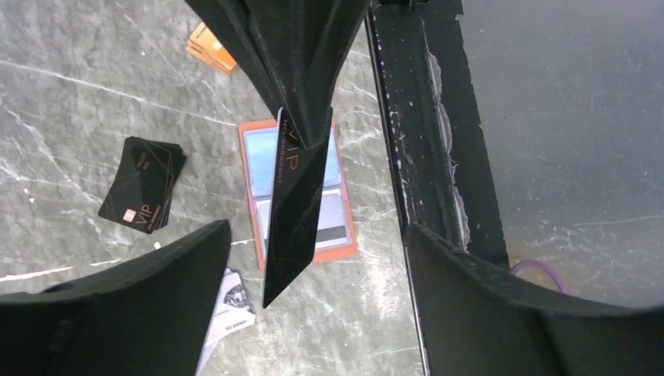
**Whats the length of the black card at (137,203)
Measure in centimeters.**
8.7 cm.

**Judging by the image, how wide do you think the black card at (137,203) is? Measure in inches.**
2.2 in.

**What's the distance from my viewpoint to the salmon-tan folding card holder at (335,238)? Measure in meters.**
0.360 m.

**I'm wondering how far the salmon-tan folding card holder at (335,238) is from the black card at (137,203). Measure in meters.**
0.201 m.

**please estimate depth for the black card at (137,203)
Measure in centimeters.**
33.1 cm.

